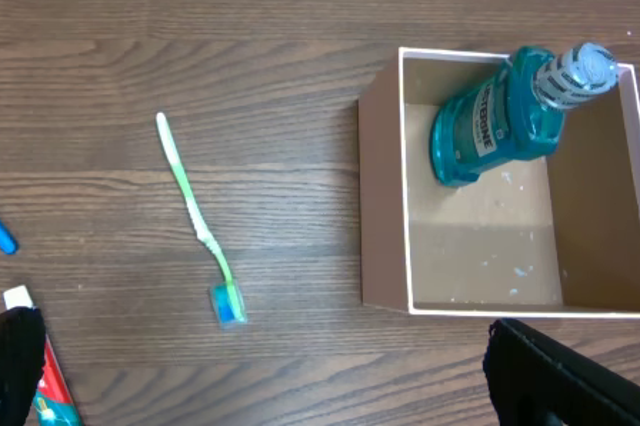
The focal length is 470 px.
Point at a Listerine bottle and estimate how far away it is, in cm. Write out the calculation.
Position in the image: (497, 125)
Edges: (494, 76), (551, 153)
Apparent size = √((551 - 494)² + (153 - 76)²) = 96 px
Actual size ≈ 6.4 cm
Depth = focal length · actual size / apparent size = 470 · 6.4 / 96 = 31.3 cm
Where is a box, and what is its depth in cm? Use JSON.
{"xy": [536, 242], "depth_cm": 41.6}
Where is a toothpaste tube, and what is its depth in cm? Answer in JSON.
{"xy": [53, 403], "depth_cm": 33.7}
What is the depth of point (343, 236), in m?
0.402
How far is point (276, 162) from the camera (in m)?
0.411
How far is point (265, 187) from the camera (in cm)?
40.5
